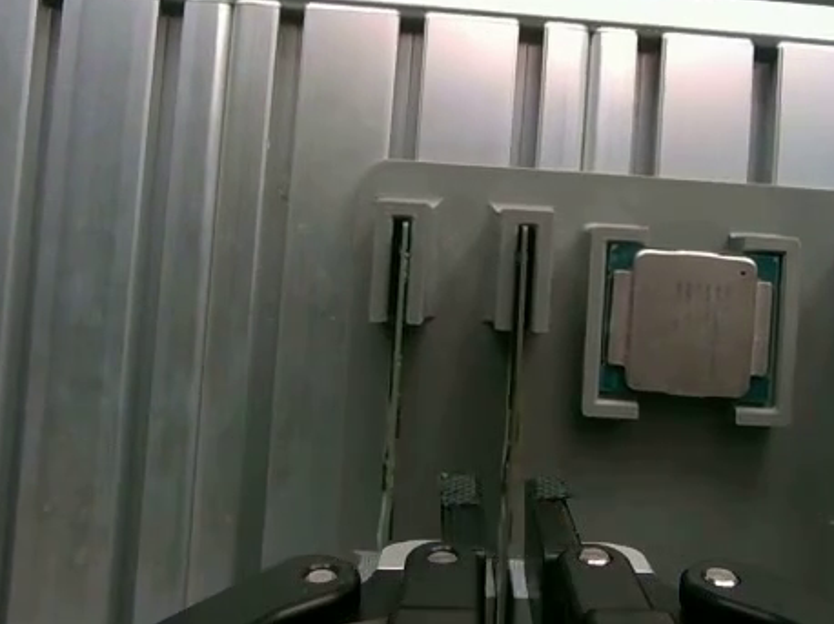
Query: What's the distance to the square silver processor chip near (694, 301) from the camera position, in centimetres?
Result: Looks like 21.5 centimetres.
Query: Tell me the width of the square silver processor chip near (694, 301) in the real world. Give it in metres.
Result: It's about 0.038 metres across.
